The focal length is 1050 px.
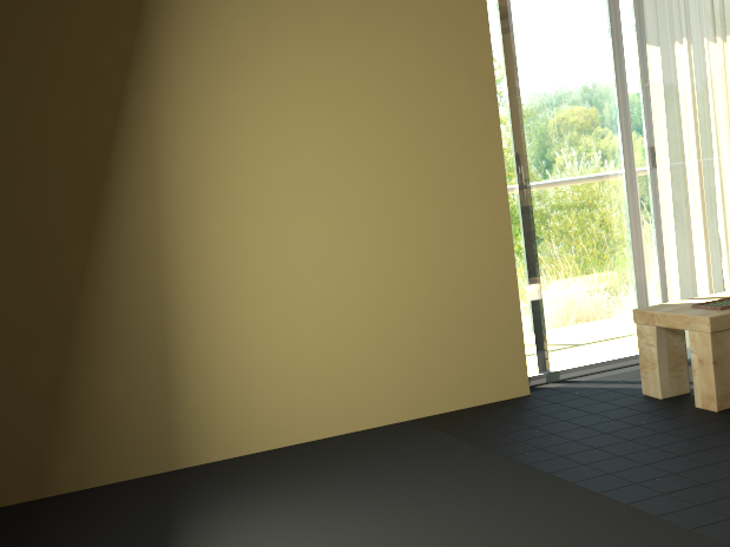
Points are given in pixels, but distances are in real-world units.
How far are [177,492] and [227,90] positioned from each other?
1.72m

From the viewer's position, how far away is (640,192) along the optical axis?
558 centimetres

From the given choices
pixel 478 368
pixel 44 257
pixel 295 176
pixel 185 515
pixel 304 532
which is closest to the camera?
pixel 304 532

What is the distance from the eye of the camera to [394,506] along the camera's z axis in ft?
11.9

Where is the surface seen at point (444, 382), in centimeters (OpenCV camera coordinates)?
(37, 52, 496)

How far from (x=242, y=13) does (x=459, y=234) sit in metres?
1.42

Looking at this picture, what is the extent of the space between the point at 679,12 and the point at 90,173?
304cm

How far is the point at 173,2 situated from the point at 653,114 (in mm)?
2444

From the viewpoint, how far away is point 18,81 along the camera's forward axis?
4.20 m

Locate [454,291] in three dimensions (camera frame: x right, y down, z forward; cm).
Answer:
(42, 9, 497)

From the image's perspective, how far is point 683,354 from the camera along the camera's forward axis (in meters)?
4.75

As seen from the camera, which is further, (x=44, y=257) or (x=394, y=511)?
(x=44, y=257)

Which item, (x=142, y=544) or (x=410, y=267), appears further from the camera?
(x=410, y=267)

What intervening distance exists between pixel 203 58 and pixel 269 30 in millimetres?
327

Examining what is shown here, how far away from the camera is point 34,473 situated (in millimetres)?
4276

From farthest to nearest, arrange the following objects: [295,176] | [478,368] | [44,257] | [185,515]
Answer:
1. [478,368]
2. [295,176]
3. [44,257]
4. [185,515]

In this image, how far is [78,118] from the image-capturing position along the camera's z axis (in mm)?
4298

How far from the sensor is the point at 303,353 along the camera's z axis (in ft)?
15.4

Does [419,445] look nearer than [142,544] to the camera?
No

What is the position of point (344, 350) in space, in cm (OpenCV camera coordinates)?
(-9, 35, 477)

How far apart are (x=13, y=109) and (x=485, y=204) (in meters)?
2.18

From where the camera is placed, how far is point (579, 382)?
5.28 meters

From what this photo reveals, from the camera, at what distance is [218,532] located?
358 cm
